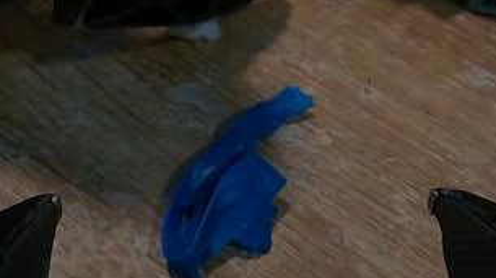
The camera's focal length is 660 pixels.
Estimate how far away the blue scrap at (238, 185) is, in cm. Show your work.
True span: about 2.4 cm
Edge pixels: (182, 169), (277, 197)
Span in pixels = sqrt((277 - 182)^2 + (197 - 169)^2) = 99 px
Distance = focal length * true span / span in pixels = 660 * 2.4 / 99 = 16.0 cm
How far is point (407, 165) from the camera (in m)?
0.173
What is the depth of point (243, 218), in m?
0.154
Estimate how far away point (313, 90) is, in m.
0.192
